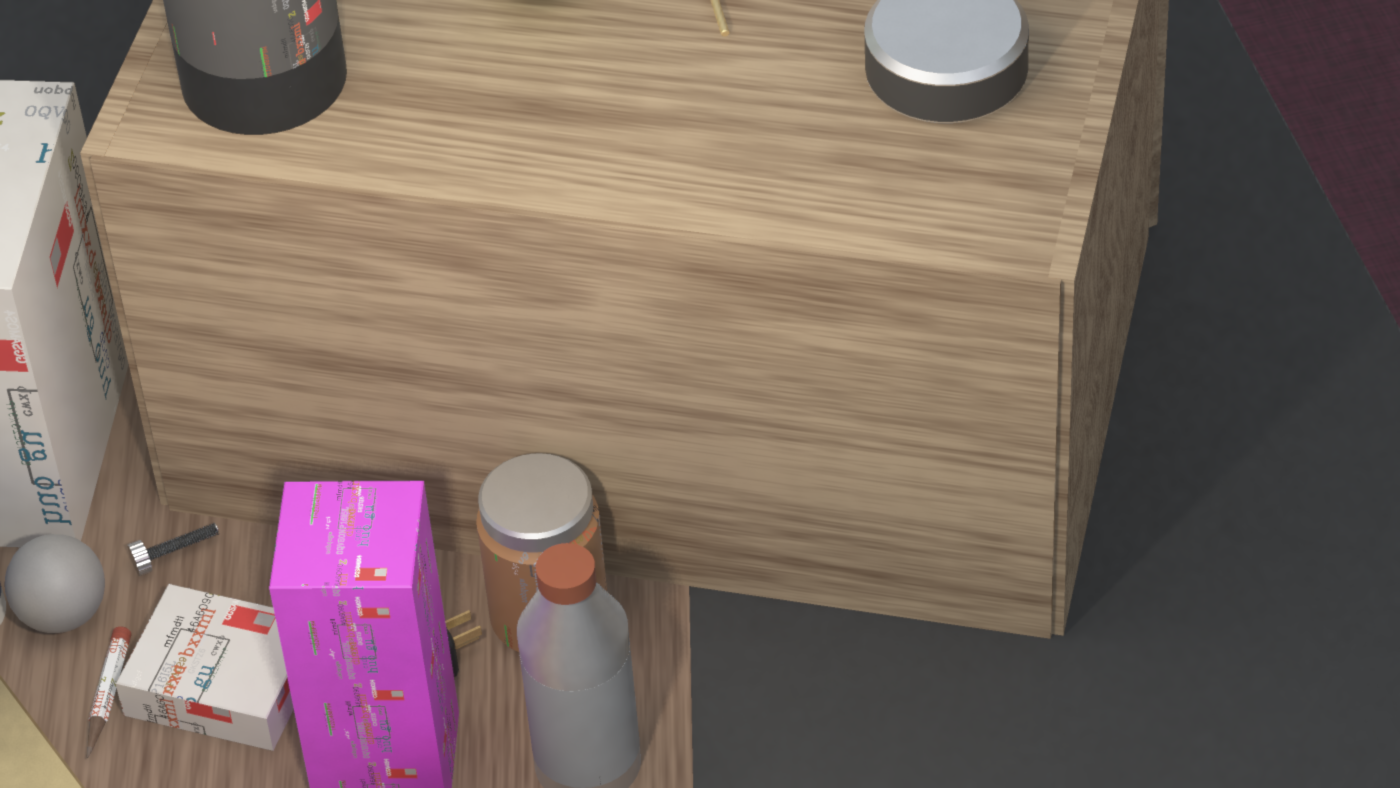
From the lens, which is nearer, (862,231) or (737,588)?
(862,231)

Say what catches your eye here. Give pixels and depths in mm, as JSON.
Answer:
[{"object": "pencil", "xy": [107, 684], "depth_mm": 2139}, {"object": "box", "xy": [365, 635], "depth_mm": 1967}]

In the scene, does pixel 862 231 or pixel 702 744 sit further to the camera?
pixel 702 744

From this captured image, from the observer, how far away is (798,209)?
1981 mm

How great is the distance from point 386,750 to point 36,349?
11.70 inches

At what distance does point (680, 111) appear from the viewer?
6.674 feet

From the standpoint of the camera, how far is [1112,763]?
2.082 metres

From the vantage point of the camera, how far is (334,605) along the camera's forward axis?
1950 millimetres

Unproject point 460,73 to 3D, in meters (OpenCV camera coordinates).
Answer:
(-0.126, -0.169, 2.062)

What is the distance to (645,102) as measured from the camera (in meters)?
2.040

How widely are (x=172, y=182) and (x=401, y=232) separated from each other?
0.404 ft

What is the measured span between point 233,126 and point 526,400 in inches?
8.47

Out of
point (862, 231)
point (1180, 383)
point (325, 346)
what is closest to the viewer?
point (862, 231)

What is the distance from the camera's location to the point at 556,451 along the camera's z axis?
2120 millimetres

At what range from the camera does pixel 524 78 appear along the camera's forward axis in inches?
81.00

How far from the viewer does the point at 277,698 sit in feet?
6.903

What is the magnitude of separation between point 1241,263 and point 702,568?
40.0 centimetres

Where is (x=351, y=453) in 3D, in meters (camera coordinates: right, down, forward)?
(-0.193, 0.033, 2.161)
